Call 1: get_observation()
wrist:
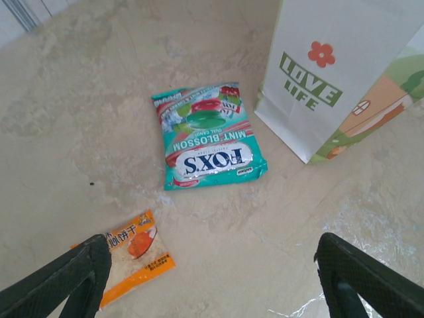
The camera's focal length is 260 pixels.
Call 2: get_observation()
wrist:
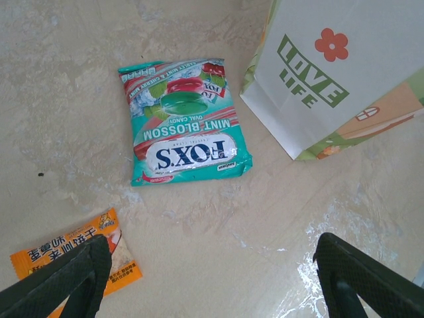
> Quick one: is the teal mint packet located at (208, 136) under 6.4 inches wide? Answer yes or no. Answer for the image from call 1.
yes
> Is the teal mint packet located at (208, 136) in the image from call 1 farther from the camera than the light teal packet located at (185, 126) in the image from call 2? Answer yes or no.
yes
